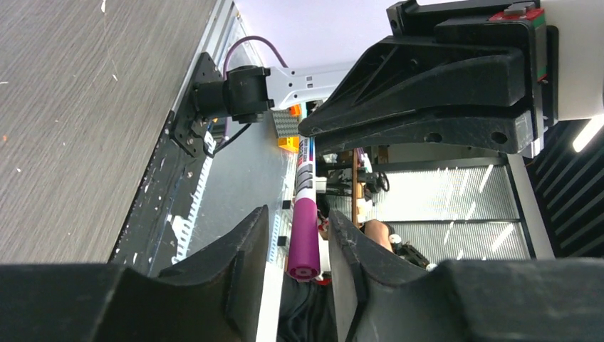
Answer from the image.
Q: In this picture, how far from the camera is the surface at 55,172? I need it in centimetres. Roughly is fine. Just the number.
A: 31
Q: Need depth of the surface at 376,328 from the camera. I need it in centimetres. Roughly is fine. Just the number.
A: 6
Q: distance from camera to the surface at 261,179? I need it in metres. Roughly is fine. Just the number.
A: 0.79
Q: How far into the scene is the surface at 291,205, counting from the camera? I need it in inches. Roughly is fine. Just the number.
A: 37
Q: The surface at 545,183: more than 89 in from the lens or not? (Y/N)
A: Y
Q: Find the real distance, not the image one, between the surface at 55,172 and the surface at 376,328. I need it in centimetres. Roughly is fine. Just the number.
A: 36
